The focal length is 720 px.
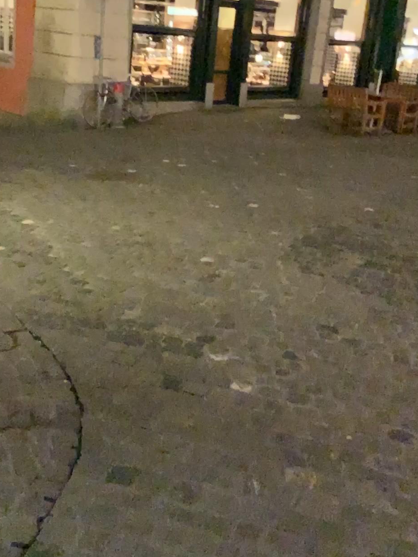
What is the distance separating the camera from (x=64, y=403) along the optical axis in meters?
2.69

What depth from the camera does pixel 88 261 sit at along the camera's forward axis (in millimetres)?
4491

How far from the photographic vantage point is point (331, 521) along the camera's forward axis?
2158 millimetres

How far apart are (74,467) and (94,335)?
1107mm

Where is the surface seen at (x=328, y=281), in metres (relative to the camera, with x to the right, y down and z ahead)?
(0.72, 0.02, 4.41)

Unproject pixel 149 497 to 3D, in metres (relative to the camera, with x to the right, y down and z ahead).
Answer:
(-0.18, 0.65, 2.19)

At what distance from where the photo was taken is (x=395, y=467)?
2.47 m

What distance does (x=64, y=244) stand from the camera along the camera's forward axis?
189 inches

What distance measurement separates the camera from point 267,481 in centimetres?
233

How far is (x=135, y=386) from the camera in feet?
9.47

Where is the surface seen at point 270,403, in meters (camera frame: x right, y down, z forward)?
(0.24, 0.48, 2.84)

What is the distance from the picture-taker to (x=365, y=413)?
9.24 ft

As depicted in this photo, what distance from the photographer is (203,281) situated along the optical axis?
14.0ft
